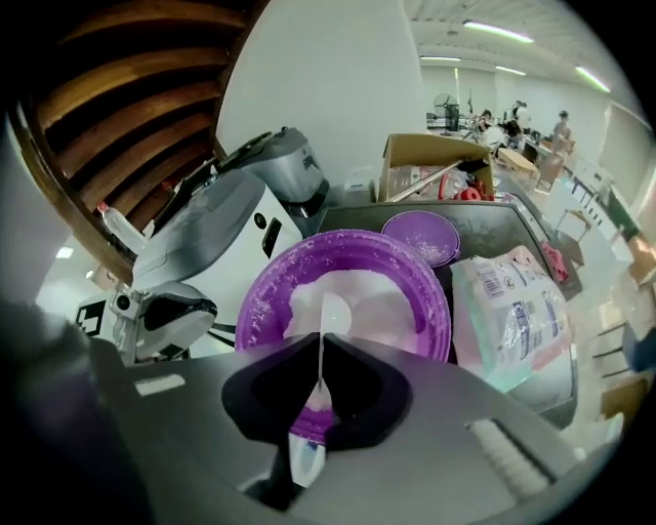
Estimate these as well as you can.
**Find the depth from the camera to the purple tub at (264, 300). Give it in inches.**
6.1 in, roughly.

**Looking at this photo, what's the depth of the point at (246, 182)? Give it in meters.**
That's 0.425 m.

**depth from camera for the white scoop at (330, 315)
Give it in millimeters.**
It's 118 mm away.

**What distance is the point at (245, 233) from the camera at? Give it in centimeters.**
38.5 cm or so.

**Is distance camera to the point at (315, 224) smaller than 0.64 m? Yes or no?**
no

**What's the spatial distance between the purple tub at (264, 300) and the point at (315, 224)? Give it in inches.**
My estimate is 34.7 in.

